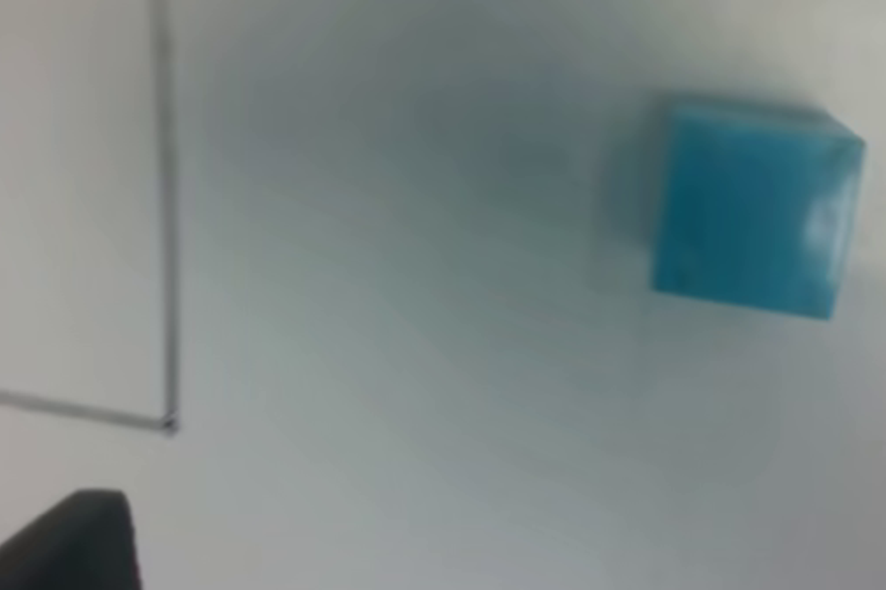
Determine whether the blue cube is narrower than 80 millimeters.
Yep
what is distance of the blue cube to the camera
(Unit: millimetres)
258 millimeters
